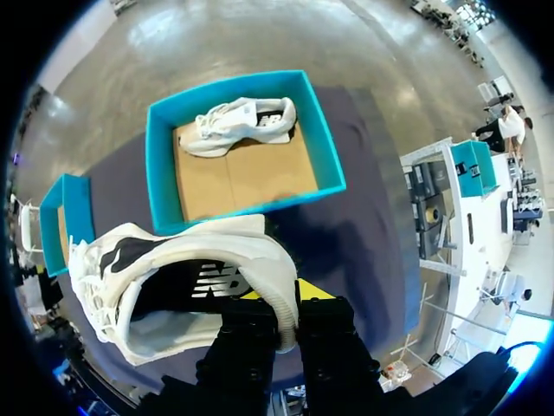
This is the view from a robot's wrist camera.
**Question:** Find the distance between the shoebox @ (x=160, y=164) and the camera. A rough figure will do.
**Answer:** 32 cm.

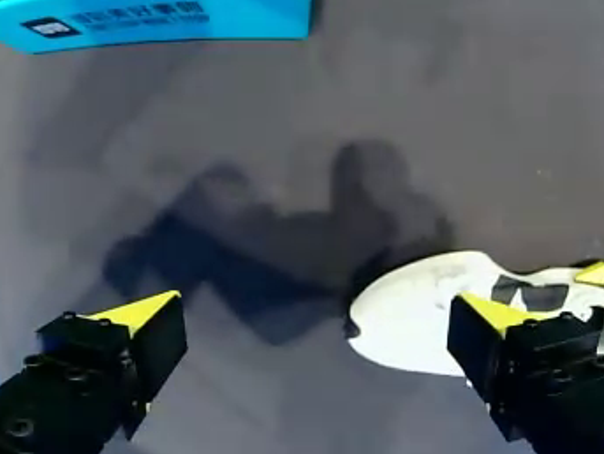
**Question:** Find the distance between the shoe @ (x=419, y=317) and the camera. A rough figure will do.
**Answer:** 29 cm.

